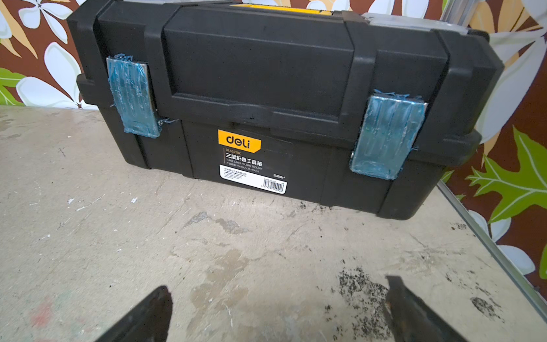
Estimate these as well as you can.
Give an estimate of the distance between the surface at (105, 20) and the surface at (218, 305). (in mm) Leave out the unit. 263
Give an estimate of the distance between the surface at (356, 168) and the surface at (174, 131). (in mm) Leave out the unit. 204
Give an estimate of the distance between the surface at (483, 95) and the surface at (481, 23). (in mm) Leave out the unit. 295
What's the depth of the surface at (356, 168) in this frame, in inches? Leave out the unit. 8.7
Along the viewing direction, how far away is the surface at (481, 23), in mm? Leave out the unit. 348
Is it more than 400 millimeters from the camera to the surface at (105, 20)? No
